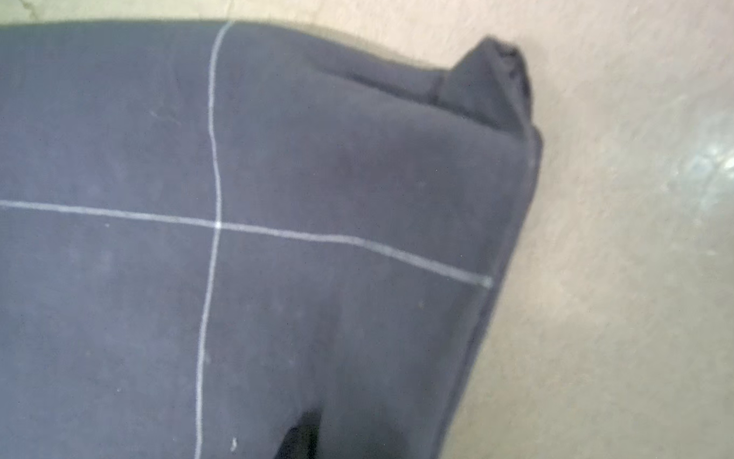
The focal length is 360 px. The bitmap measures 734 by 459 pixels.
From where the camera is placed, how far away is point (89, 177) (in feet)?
0.33

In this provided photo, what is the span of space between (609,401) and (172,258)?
0.388 ft

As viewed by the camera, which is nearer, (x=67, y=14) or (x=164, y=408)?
(x=164, y=408)

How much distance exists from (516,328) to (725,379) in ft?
0.15

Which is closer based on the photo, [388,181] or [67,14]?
[388,181]

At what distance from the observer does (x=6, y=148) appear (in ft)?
0.35

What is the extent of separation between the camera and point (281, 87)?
9.6 centimetres

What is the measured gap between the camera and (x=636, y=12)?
96 mm

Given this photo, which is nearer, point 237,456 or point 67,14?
point 237,456

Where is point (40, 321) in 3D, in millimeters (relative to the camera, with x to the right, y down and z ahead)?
(-95, 25, 99)

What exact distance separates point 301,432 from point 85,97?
10.8 cm

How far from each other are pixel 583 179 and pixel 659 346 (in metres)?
0.04

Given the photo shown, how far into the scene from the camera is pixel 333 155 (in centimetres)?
9.3

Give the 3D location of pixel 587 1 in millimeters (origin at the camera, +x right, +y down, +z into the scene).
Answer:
(56, -54, 98)

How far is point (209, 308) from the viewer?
0.314 feet

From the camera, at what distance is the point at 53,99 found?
106 mm

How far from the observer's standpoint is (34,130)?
0.10 metres

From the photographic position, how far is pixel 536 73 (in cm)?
9.8

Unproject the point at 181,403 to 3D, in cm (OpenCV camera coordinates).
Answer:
(-5.1, 4.5, 9.6)

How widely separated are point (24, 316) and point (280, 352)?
3.07 inches

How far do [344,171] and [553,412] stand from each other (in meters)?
0.08
